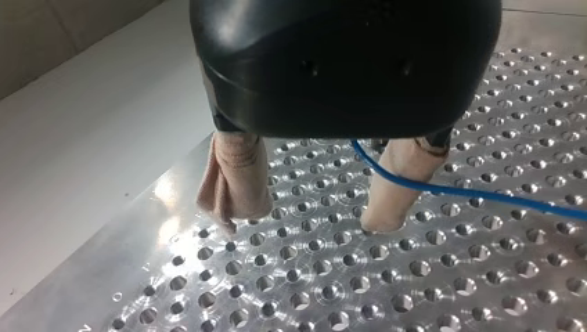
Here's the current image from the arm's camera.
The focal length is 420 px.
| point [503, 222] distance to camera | 0.20 metres |
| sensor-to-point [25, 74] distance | 2.08 metres |
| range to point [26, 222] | 1.32 metres |
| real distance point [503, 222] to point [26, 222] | 1.47 metres |
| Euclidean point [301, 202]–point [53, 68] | 2.40 metres |
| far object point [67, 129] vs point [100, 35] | Point [100, 35] |
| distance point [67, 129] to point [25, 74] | 0.66 metres |
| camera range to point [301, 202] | 0.24 metres |
